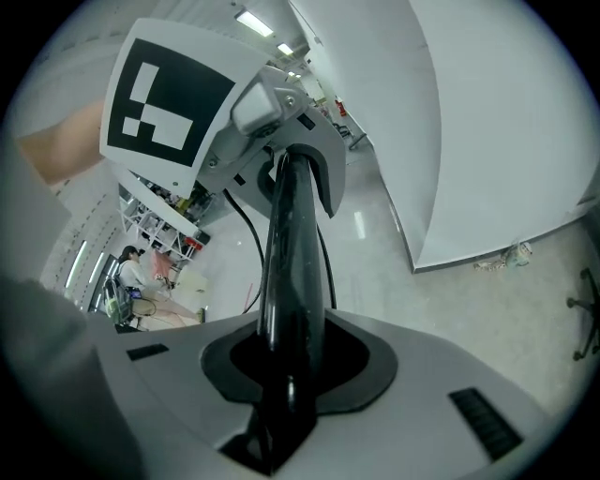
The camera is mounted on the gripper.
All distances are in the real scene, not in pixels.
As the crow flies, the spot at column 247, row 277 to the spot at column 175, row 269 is 3320 millimeters.
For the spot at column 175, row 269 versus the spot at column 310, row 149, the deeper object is the spot at column 175, row 269.
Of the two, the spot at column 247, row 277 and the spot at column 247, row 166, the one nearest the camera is the spot at column 247, row 166.
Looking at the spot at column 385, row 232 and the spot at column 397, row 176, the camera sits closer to the spot at column 397, row 176.
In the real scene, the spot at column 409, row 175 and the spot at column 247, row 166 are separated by 696 millimeters, point to point.
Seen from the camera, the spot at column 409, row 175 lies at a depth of 512 millimeters.
